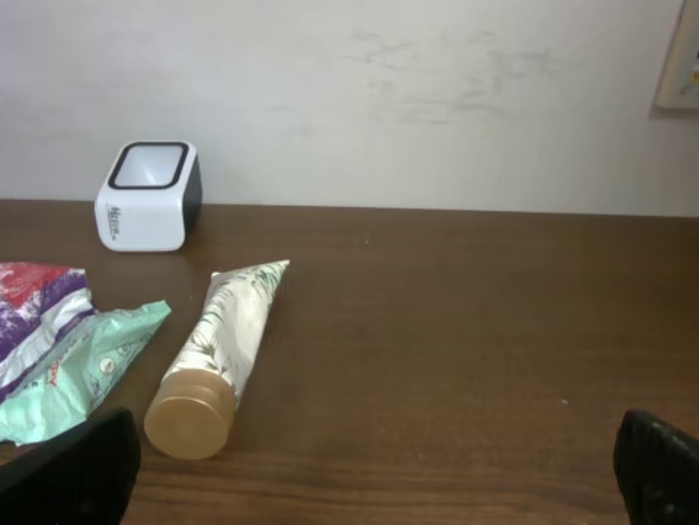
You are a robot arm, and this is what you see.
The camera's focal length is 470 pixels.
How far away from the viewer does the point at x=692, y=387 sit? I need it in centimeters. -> About 34.1 centimeters
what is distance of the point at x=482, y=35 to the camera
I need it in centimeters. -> About 52.1 centimeters
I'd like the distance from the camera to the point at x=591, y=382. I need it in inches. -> About 13.6 inches
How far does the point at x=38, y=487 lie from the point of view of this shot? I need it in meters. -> About 0.070 meters
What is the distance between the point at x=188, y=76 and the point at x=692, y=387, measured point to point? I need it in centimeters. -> About 58.9 centimeters
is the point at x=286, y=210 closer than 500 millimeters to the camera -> No
